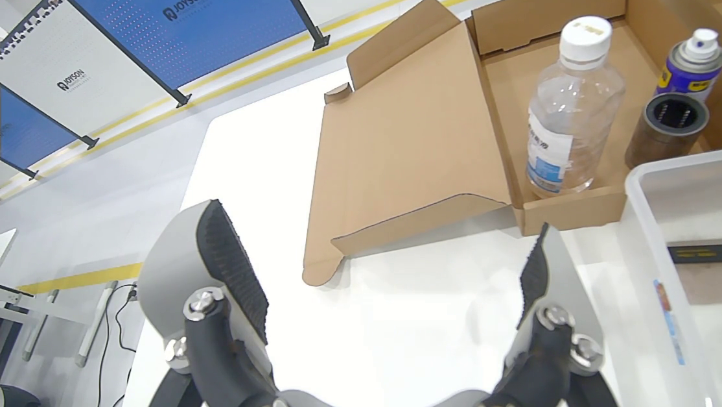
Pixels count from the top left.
### how far away is the dark metal cylinder from the camera in this shot
[mm]
259

### Report the point-to-point distance between the spray can @ (694, 68) and the dark metal cylinder @ (663, 134). [mm]
63

### Quick check: width of the spray can, in mm?
45

